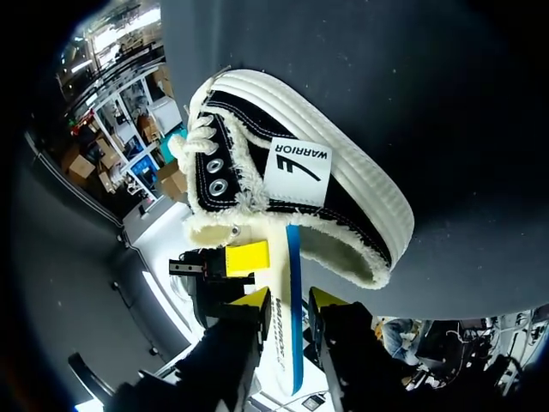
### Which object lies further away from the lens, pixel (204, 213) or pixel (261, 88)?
Pixel (261, 88)

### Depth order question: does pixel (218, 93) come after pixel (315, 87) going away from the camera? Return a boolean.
True

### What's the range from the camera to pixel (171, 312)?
2251 mm

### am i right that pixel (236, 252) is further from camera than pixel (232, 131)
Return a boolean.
True

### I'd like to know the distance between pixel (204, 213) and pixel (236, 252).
69 mm

